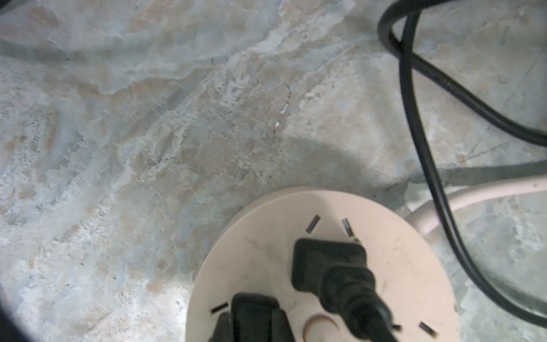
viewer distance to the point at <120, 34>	11.8 centimetres
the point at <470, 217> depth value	12.9 centimetres
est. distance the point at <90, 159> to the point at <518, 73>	20.5 centimetres
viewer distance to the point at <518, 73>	13.1 centimetres
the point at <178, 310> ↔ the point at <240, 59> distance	11.6 centimetres
